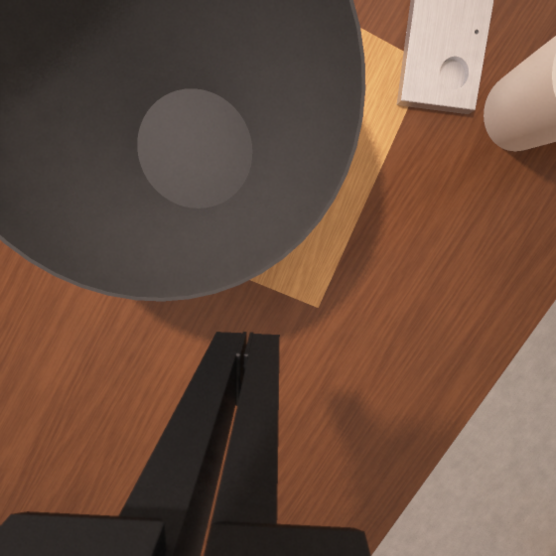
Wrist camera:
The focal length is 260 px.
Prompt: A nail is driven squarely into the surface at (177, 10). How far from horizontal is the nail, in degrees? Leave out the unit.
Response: 39

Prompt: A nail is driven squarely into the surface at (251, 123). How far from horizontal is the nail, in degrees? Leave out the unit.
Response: 51

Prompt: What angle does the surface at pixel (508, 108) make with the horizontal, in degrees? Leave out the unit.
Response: 86

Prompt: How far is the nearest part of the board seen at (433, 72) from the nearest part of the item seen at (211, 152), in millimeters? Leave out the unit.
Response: 101

